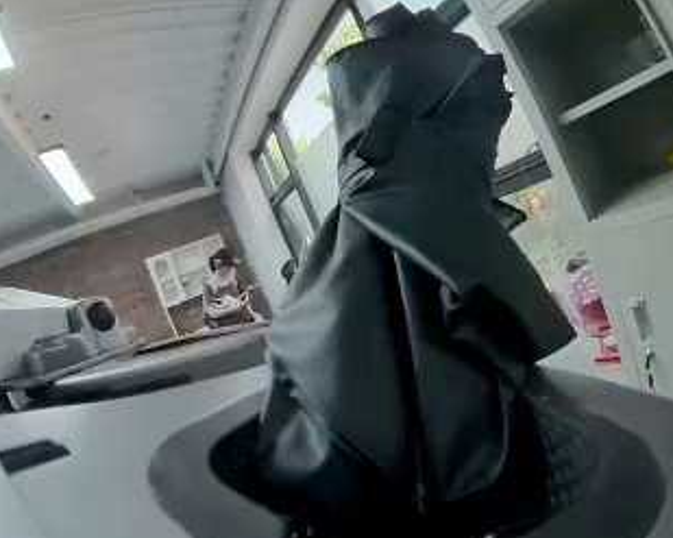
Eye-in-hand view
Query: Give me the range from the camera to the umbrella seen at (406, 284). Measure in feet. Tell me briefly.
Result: Close to 0.3 feet.
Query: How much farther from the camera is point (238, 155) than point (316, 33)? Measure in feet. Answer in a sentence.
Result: That's about 5.8 feet.
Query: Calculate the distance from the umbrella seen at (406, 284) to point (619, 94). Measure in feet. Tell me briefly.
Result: roughly 2.0 feet
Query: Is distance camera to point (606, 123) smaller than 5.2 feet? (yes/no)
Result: Yes.
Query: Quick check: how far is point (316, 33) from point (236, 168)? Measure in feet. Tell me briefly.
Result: roughly 6.8 feet
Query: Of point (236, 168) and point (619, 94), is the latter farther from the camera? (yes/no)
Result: No.
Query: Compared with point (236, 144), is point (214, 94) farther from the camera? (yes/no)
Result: No.
